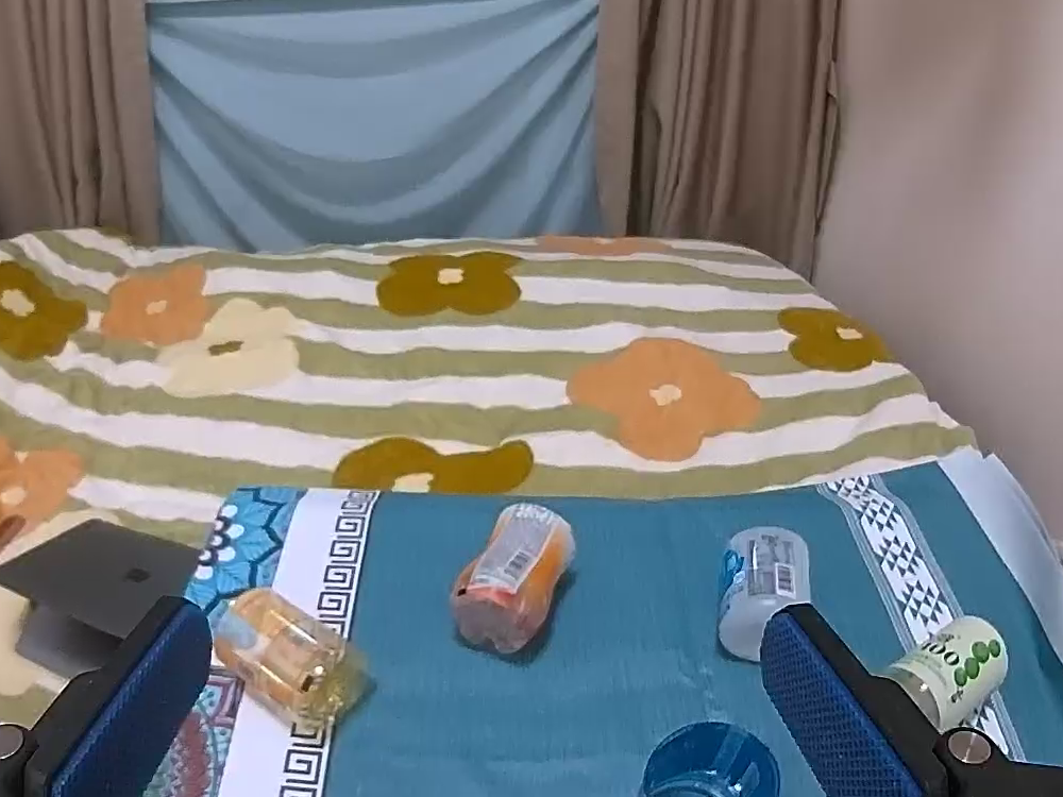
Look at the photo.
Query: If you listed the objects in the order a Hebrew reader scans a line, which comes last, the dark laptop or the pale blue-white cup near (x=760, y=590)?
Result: the dark laptop
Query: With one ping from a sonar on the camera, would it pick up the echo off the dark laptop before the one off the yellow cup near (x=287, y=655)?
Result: no
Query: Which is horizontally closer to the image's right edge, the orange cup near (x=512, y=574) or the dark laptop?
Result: the orange cup
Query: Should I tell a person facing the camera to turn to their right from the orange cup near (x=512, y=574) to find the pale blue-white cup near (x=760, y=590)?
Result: no
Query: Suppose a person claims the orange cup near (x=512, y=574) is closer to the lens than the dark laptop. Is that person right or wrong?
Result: right
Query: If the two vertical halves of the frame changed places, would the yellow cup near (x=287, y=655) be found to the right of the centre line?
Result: yes
